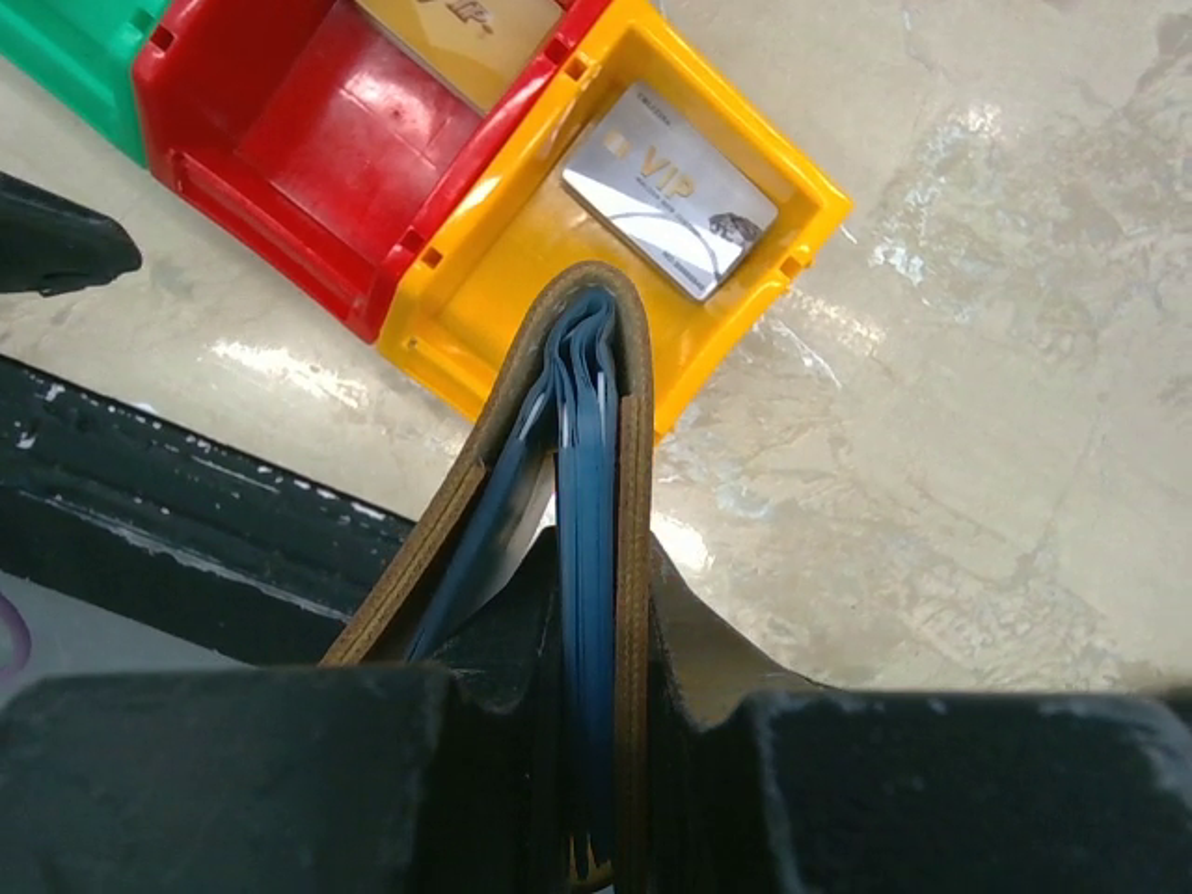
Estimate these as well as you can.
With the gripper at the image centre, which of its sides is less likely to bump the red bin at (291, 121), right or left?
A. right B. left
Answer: A
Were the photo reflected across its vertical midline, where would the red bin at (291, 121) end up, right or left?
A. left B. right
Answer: B
